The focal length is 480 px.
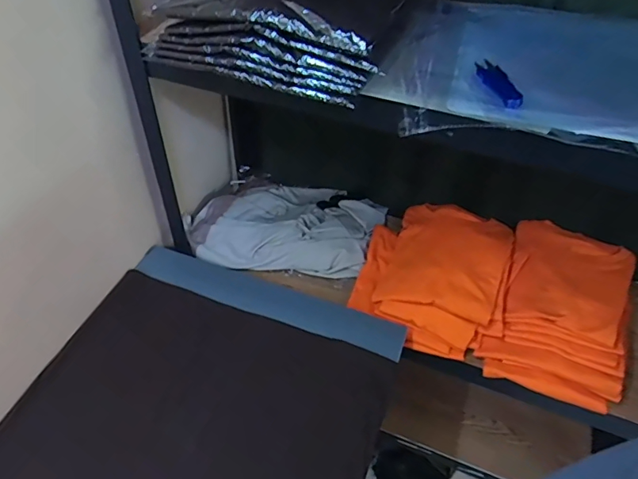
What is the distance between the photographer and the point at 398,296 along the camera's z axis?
0.86 meters

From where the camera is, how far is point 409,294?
852mm

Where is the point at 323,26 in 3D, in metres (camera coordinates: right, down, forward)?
(0.004, -0.215, 0.484)

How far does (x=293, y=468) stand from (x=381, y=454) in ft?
2.39

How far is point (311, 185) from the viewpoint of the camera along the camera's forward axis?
3.902 feet

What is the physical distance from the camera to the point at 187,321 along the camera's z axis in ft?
2.68

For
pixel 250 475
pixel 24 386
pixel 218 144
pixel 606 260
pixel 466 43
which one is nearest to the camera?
pixel 466 43

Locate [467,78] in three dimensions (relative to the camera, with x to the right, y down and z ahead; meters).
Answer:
(0.170, -0.184, 0.559)

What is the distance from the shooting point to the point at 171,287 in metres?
0.85

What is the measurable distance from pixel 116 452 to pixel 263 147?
69.4 centimetres

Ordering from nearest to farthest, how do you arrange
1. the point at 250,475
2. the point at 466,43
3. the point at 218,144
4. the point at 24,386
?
the point at 466,43 < the point at 24,386 < the point at 250,475 < the point at 218,144

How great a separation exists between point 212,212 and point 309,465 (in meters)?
0.55

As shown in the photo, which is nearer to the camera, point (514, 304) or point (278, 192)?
point (514, 304)

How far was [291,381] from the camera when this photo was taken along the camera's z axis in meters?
0.81

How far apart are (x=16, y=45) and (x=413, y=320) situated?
2.439 ft

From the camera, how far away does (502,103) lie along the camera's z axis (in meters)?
0.51

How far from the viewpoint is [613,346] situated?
758 millimetres

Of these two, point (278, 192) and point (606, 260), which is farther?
point (278, 192)

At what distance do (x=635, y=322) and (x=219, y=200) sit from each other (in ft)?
2.71

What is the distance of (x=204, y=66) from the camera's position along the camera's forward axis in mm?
555

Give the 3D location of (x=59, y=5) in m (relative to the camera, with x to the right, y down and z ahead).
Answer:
(-0.351, -0.317, 0.627)

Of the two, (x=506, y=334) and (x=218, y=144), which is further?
(x=218, y=144)

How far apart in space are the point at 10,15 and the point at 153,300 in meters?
0.48
